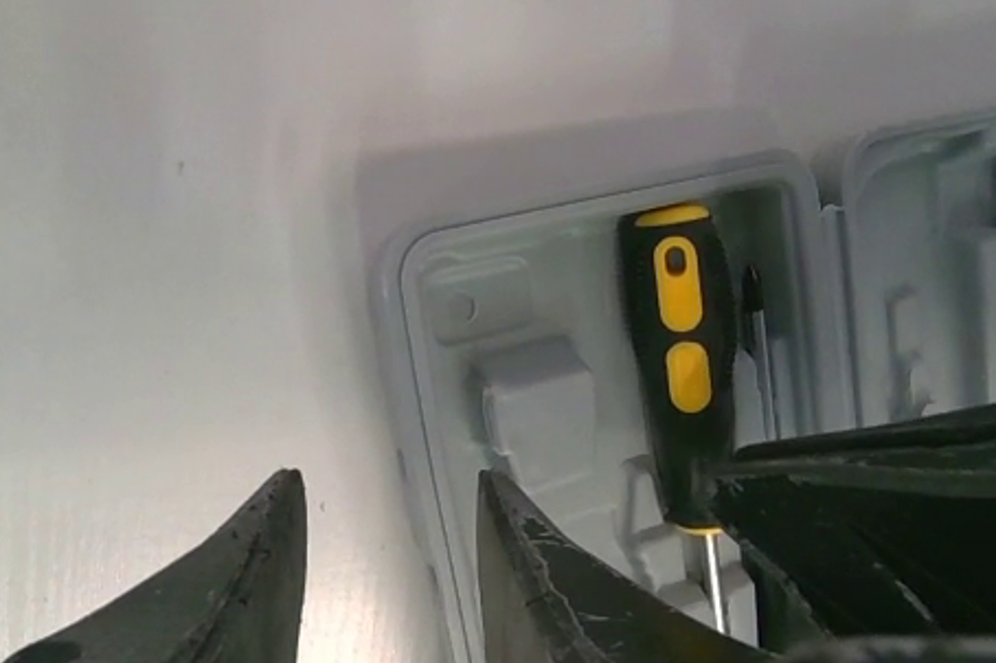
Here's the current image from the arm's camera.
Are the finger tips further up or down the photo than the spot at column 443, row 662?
Up.
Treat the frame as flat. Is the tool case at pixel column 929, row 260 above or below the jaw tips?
Above.
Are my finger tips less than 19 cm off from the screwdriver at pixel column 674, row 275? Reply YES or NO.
YES.
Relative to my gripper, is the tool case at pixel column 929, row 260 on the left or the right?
Right.
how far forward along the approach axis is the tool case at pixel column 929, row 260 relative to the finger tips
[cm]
~10.5 cm.
